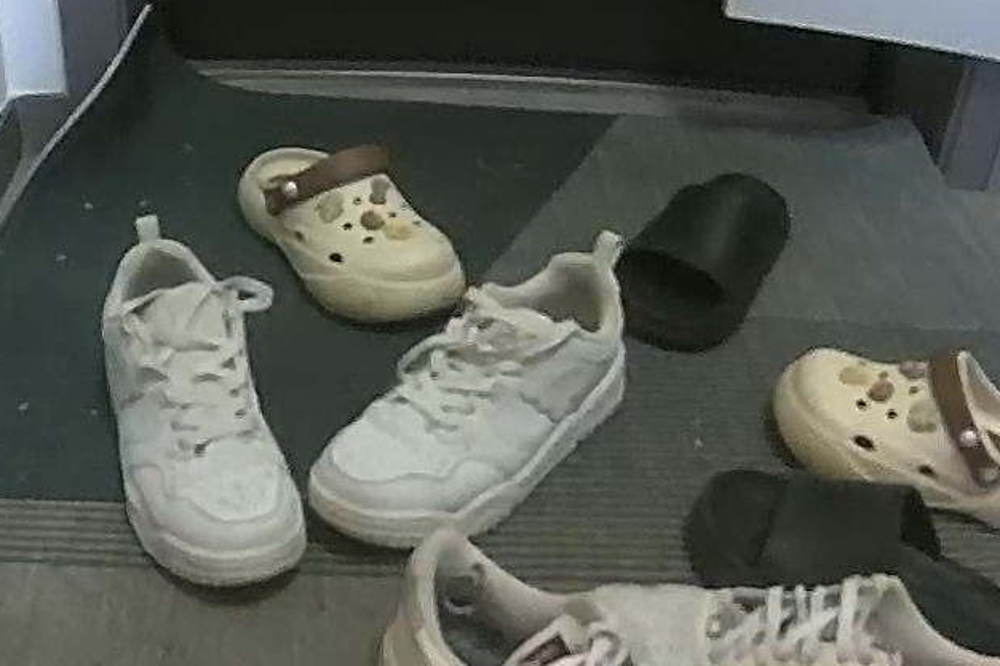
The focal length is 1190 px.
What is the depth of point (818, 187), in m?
1.139
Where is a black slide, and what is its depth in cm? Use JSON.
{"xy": [695, 269], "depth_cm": 93.6}
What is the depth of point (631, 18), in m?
1.258
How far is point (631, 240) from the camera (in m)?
1.056
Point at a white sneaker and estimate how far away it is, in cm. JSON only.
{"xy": [206, 478], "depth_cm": 72.2}
